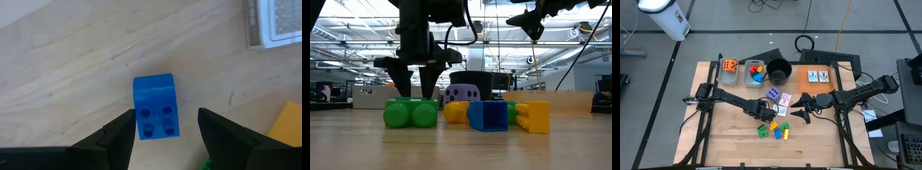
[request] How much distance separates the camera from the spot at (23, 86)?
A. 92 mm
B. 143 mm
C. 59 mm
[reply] B
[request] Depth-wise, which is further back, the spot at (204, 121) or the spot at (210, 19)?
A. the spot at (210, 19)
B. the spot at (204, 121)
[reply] A
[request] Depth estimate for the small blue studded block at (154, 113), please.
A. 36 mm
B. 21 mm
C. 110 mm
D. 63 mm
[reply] C
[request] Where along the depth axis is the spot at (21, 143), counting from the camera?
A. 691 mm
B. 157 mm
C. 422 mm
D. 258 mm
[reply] B
